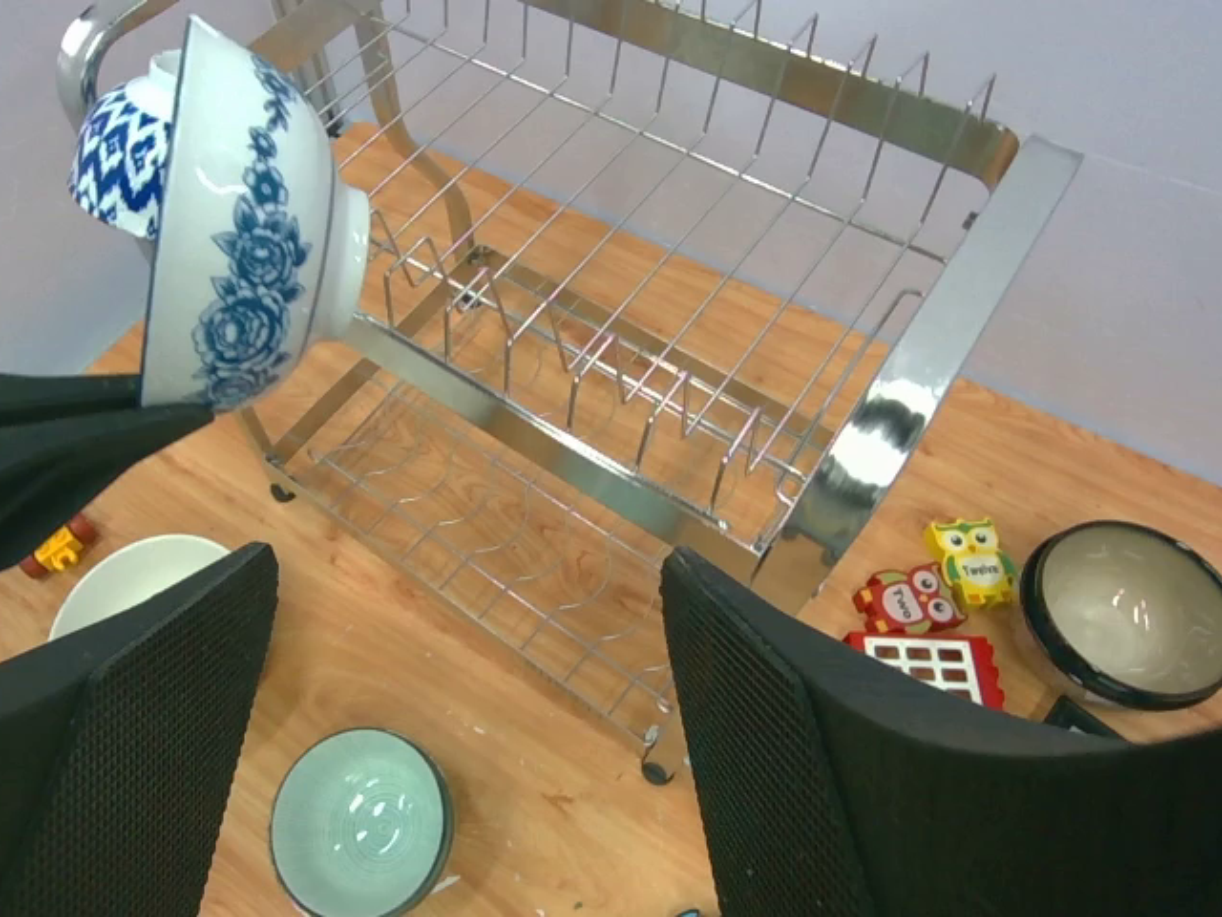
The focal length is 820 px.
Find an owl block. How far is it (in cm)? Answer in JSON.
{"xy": [902, 600], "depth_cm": 61.3}
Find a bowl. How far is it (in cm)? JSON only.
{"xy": [1133, 610], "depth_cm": 56.2}
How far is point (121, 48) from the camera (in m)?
0.75
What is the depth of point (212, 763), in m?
0.12
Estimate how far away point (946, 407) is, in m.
0.72
